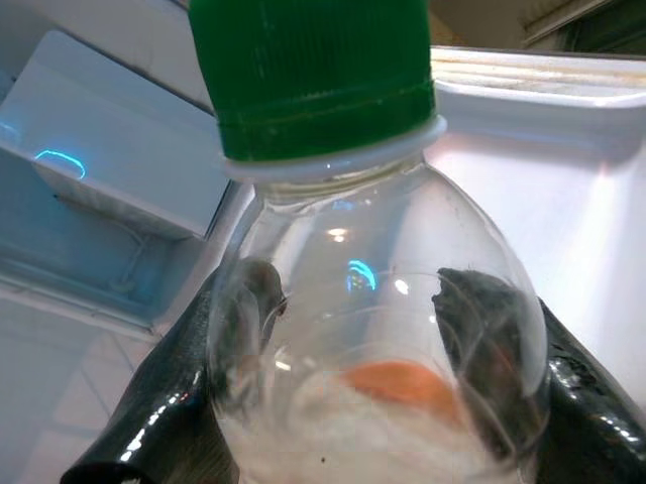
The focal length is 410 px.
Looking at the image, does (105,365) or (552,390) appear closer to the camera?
(552,390)

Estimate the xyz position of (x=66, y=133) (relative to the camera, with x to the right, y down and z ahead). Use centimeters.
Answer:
(-19.1, -7.7, 30.2)

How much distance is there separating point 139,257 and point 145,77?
0.265m

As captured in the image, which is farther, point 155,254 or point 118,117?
point 155,254

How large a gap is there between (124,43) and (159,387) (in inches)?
13.35

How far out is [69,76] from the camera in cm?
30.6

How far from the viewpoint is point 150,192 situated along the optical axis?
0.327 meters

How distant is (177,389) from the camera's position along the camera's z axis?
0.060 m

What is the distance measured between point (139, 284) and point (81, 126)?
0.261 m

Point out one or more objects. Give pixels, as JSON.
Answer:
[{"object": "green cap", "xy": [312, 76]}]

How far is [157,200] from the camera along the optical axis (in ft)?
1.081

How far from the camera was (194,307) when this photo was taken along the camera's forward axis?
74 millimetres

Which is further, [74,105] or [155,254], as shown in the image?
[155,254]

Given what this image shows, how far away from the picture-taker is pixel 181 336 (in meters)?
0.068

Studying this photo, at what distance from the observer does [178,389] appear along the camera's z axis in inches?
2.38

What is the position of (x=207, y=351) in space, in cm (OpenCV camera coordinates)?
(-1.9, 1.9, 6.7)

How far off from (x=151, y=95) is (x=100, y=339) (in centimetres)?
23.6

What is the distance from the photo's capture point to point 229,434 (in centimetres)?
6.7
